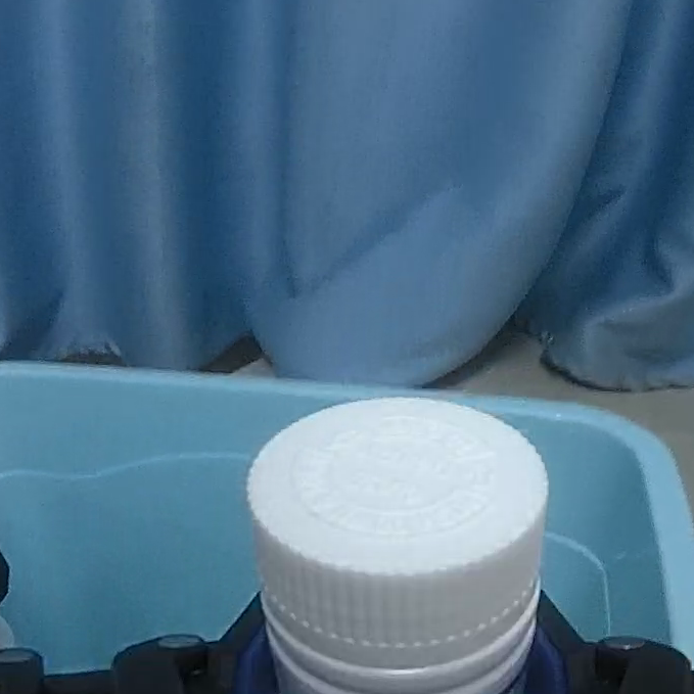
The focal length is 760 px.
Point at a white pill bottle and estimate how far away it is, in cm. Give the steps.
Position in the image: (400, 515)
Endpoints: (264, 607), (536, 607)
Size in pixels = 536 − 264 = 272 px
True size ≈ 3.8 cm
Depth = focal length × true size / size in pixels = 760 × 3.8 / 272 = 10.6 cm
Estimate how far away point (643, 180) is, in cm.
66.6
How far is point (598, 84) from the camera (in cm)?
58.3
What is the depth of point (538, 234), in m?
0.637
